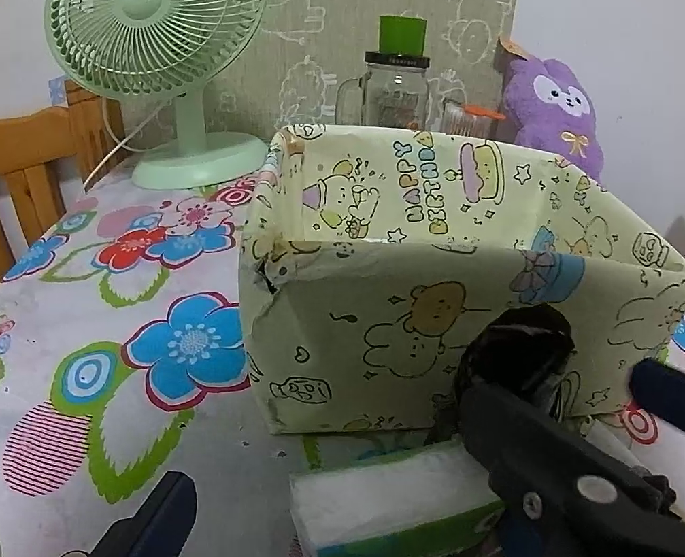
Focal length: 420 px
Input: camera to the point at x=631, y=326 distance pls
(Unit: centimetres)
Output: 14.6 centimetres from the camera.
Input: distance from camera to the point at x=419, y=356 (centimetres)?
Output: I'd estimate 14.6 centimetres.
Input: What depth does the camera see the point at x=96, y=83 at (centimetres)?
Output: Depth: 32.8 centimetres.
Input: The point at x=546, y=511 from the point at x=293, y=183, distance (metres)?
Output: About 0.218 metres, straight-line.
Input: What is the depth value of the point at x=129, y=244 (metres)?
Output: Maybe 0.325 metres.
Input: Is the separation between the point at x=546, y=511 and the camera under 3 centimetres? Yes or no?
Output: no
